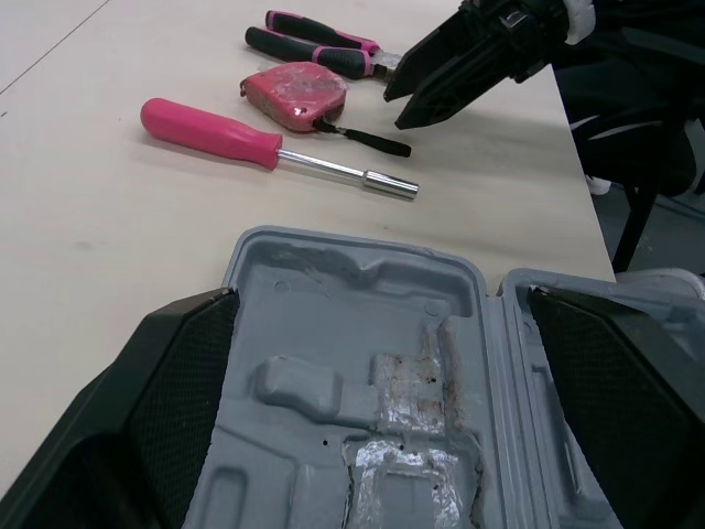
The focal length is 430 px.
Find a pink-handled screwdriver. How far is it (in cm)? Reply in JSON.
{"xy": [196, 129], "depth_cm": 26.2}
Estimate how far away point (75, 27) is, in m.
0.34
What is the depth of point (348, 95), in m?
0.33
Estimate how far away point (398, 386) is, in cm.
18.2
